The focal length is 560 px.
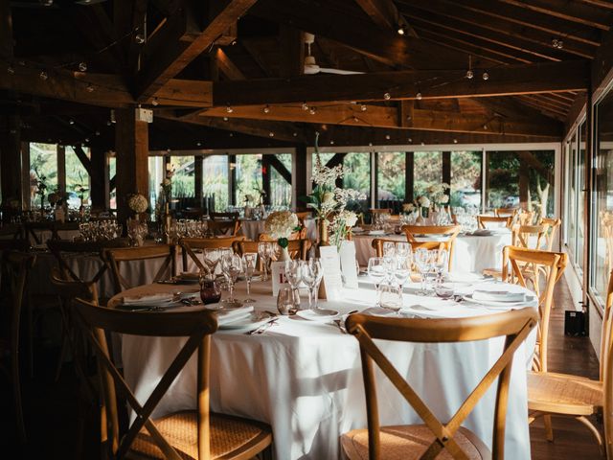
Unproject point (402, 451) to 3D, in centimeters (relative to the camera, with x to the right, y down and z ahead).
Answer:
(34, 77, 196)

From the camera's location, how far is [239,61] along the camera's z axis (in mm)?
12766

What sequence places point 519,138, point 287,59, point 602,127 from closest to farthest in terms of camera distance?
point 602,127 < point 287,59 < point 519,138

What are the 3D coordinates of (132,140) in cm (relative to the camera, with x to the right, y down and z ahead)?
(-248, -128, 802)

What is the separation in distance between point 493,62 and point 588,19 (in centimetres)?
387

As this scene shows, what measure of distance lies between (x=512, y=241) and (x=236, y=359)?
5.30 metres

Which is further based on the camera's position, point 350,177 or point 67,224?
point 350,177

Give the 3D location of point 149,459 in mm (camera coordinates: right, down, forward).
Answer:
(-562, 824, 2020)

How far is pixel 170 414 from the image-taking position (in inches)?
89.7

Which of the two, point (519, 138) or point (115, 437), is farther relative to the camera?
point (519, 138)

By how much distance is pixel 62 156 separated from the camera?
17.2 m

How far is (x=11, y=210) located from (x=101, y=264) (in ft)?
17.9

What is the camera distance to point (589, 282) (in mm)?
5949

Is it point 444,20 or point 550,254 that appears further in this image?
point 444,20

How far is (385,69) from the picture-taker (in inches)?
484

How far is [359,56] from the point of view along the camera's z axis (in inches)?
476

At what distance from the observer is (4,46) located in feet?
20.7

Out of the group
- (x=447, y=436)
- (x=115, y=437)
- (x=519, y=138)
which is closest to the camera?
(x=447, y=436)

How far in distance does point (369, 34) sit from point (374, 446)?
23.2 feet

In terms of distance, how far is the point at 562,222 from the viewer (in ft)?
38.9

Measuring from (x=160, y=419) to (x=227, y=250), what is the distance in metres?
0.99

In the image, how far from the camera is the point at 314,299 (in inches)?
104

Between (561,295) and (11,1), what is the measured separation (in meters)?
7.54
